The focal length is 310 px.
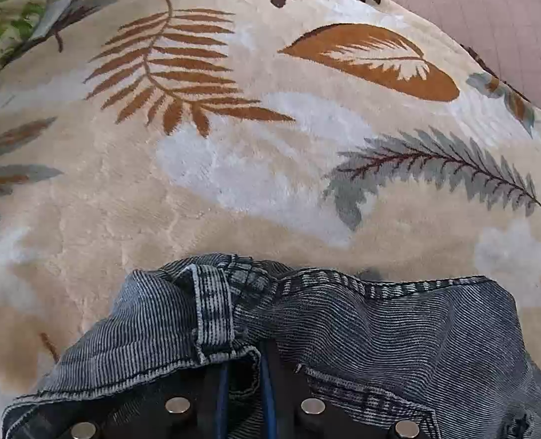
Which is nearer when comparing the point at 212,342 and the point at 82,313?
the point at 212,342

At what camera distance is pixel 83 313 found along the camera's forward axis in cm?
12.8

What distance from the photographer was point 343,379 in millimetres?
123

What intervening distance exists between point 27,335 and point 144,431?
0.369ft

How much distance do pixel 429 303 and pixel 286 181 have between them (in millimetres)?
106

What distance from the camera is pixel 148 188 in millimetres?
158

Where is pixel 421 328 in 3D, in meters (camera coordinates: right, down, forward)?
(0.082, 0.055, 0.141)

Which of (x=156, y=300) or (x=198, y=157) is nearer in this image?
(x=156, y=300)

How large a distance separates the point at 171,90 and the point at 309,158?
101mm

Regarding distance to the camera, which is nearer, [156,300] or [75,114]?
[156,300]

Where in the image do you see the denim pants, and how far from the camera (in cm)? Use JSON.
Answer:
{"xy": [386, 345], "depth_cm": 13.6}

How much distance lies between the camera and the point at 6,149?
0.490 feet

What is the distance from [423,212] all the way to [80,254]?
20.7 cm

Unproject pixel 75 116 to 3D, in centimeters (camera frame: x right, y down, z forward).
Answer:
(-12.6, -7.5, 16.6)

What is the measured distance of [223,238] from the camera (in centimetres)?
15.6

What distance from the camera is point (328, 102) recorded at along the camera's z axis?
0.20 m

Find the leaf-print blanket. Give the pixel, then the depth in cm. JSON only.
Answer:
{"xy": [187, 175], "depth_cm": 16.5}

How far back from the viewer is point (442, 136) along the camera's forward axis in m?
0.22

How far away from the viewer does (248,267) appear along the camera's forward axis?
0.13 meters
